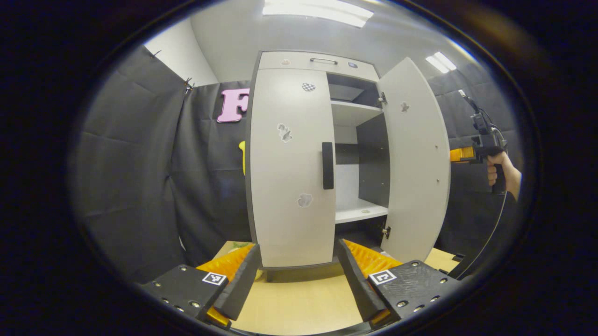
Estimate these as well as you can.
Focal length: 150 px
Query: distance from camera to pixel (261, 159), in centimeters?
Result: 43.4 cm.
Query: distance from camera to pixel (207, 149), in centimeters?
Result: 89.0 cm.
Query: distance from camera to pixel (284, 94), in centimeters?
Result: 44.3 cm.
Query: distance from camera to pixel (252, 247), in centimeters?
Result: 13.6 cm.
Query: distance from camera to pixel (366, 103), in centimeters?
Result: 58.7 cm.
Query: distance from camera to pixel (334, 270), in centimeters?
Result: 59.5 cm.
